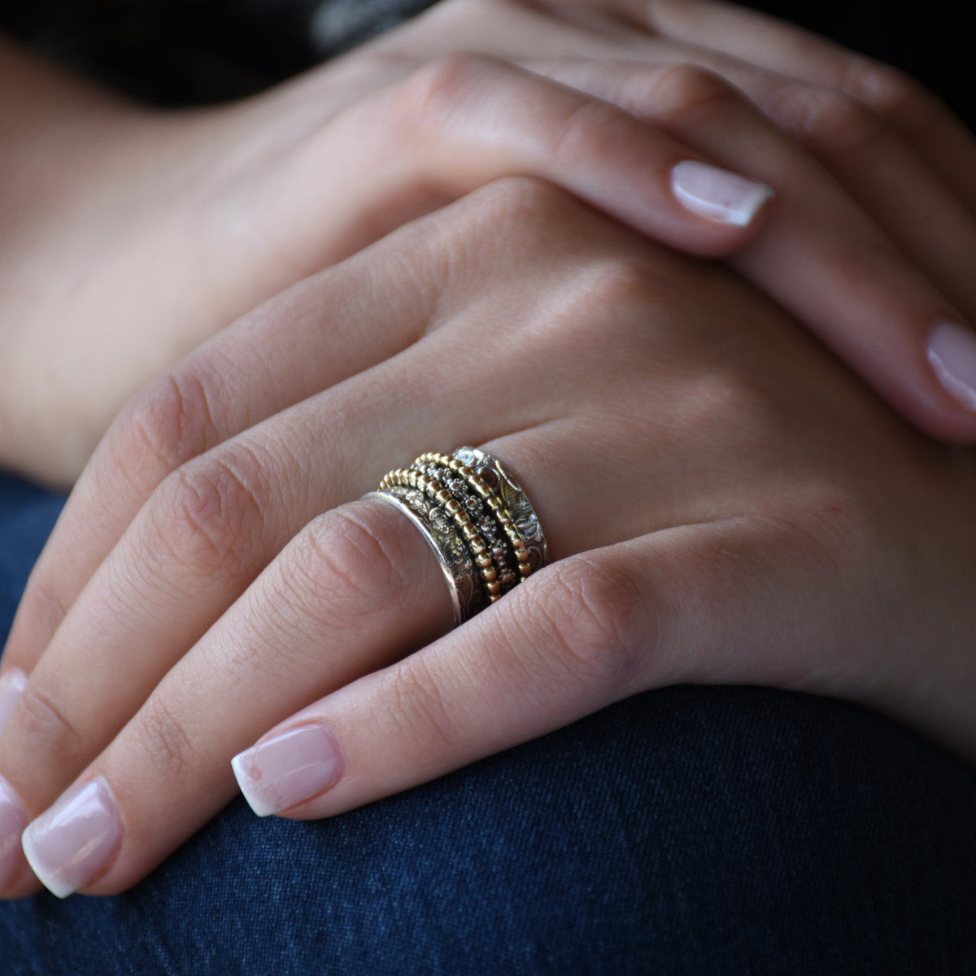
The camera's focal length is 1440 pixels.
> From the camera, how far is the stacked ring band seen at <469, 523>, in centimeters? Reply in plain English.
17.8 centimeters or so.
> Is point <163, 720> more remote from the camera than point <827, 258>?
no
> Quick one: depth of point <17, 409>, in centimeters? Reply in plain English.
It's 26.1 centimeters away.
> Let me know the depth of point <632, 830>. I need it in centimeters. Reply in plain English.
That's 16.2 centimeters.
